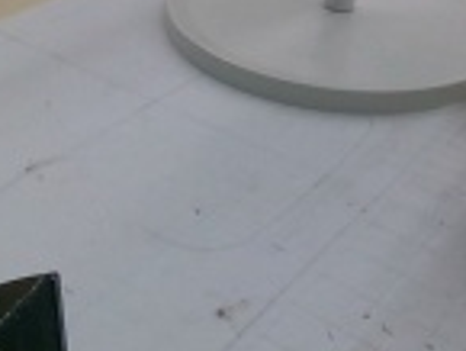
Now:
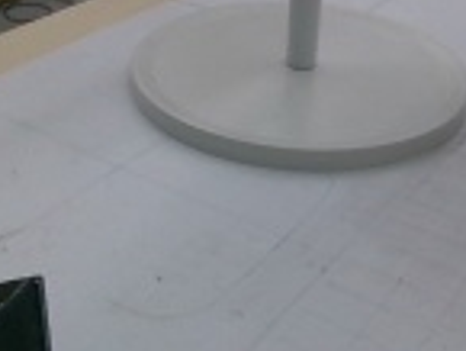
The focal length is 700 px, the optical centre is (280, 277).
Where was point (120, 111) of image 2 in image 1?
[154, 46]
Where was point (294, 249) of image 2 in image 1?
[333, 188]
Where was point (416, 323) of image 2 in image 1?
[458, 265]
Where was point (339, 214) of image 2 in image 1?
[378, 155]
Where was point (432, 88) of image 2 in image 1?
out of view
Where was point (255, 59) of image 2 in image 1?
out of view
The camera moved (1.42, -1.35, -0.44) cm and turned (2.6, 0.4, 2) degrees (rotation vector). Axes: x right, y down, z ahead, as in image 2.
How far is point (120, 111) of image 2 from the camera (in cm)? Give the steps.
Same point in image 1: (154, 46)
Lens distortion: small
Corrected for the turn = (154, 46) rotated by (-2.6, -0.4, -2) degrees = (143, 85)
Parallax in y = 85 - 111 = -26 px
Pixels from centre = 85 - 277 = -192 px
Depth = (focal length * move down - pixels from centre * move ahead) / parallax = (700 * (-1.35) - (-192) * (-0.44)) / (-26) = (-945 - 84.48) / (-26) = -1029.48 / (-26) = 39.6 cm
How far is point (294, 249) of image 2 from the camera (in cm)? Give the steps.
Same point in image 1: (333, 188)
Lens distortion: small
Corrected for the turn = (333, 188) rotated by (-2.6, -0.4, -2) degrees = (325, 218)
Parallax in x = 325 - 294 = 31 px
Pixels from centre = 325 - 280 = 45 px
Depth = (focal length * move right - pixels from centre * move ahead) / parallax = (700 * 1.42 - 45 * (-0.44)) / 31 = (994 - (-19.8)) / 31 = 1013.8 / 31 = 32.7 cm
